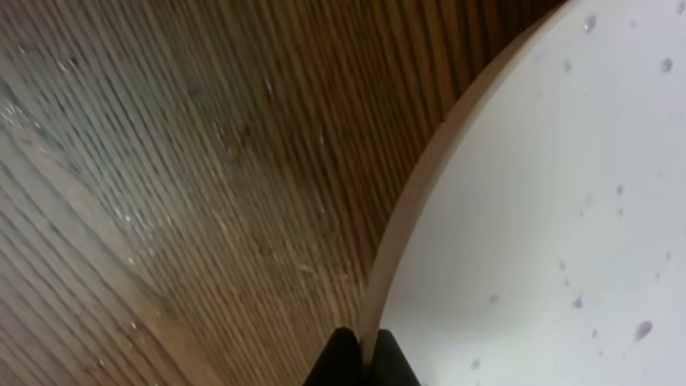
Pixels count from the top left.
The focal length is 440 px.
The estimated depth of the spot at pixel <307, 175> from the camera is 171 mm.
From the camera's viewpoint, the farther of the spot at pixel <384, 52> and the spot at pixel <439, 205> is the spot at pixel <384, 52>.
As the crow flies, the spot at pixel <384, 52> to the spot at pixel <161, 100> is 79 mm.
